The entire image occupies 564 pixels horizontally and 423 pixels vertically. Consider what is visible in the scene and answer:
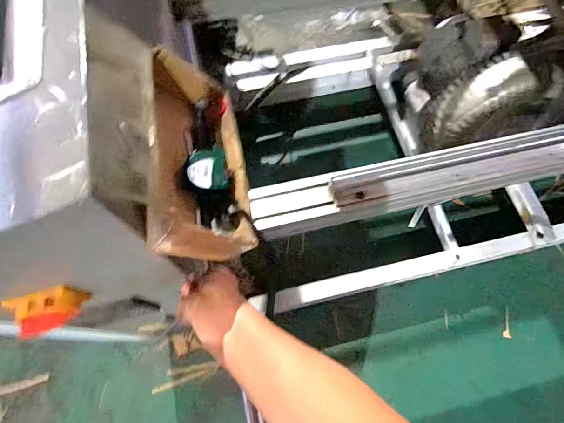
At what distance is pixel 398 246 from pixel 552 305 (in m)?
0.634

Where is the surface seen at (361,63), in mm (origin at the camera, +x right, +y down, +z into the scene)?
(340, -629, 1520)

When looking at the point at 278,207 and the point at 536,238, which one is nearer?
the point at 278,207

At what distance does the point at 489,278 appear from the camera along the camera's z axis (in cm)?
127.7

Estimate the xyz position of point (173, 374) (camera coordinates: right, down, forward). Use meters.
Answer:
(-0.366, 0.548, 1.203)

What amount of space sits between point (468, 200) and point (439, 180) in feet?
2.585

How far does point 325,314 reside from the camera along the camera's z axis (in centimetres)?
124.6

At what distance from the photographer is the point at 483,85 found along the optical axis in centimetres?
92.0

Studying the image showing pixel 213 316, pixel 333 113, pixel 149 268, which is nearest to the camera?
pixel 213 316

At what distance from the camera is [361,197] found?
0.683m

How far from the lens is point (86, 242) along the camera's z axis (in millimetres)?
446

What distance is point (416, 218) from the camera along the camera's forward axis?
1217mm

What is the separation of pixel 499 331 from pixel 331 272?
0.637 m

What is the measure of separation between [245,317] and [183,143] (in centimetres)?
23.2

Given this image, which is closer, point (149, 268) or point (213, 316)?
point (213, 316)

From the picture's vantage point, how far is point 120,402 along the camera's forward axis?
3.842 ft

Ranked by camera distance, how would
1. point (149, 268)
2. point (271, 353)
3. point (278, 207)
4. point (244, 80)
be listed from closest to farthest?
point (271, 353) → point (149, 268) → point (278, 207) → point (244, 80)

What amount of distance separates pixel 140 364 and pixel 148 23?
103.9cm

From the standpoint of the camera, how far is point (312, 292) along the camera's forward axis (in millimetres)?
1172

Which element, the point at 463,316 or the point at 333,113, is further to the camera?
the point at 333,113

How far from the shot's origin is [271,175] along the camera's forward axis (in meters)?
1.510

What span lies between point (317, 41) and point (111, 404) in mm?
1769

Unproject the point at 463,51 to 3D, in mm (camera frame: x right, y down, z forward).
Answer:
(546, -479, 1073)
